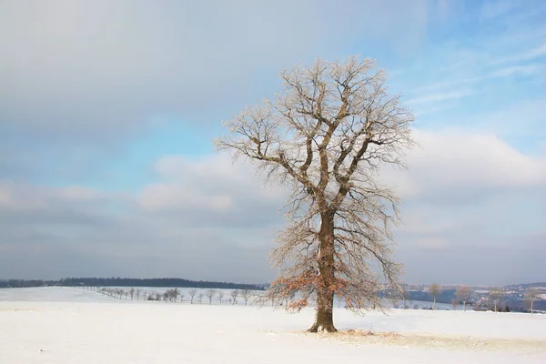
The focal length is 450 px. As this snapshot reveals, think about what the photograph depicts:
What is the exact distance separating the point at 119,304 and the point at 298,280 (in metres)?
60.5

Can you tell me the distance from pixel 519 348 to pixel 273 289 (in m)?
11.9

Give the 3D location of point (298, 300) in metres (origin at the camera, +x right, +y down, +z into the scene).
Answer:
(1.37, 6.29, 23.69)

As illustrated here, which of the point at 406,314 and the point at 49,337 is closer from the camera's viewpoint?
the point at 49,337

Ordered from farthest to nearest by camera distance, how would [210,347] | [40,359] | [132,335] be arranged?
[132,335]
[210,347]
[40,359]

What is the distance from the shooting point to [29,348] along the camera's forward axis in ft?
47.1

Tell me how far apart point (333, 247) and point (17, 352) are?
15.6 metres

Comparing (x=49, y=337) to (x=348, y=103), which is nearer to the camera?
(x=49, y=337)

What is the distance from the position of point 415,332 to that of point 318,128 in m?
15.0

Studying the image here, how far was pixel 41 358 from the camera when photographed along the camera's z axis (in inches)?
486

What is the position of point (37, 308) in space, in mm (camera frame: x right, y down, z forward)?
(-23155, 12496, 44031)

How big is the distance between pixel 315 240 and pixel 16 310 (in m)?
29.0

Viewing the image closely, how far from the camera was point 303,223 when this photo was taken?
967 inches

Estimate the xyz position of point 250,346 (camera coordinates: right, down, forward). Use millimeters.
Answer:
(-880, 6483, 17656)

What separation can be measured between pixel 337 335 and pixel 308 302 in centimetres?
229

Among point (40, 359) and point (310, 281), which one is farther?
point (310, 281)

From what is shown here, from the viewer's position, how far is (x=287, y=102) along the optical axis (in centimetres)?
2533

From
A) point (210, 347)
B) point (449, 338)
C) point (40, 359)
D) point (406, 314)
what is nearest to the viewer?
point (40, 359)

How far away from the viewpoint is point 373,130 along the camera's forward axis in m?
24.7

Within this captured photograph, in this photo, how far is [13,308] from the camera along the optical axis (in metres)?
43.8

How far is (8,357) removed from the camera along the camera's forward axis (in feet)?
41.2

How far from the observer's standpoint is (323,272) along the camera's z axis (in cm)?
2389

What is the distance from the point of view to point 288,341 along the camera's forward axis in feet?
65.1
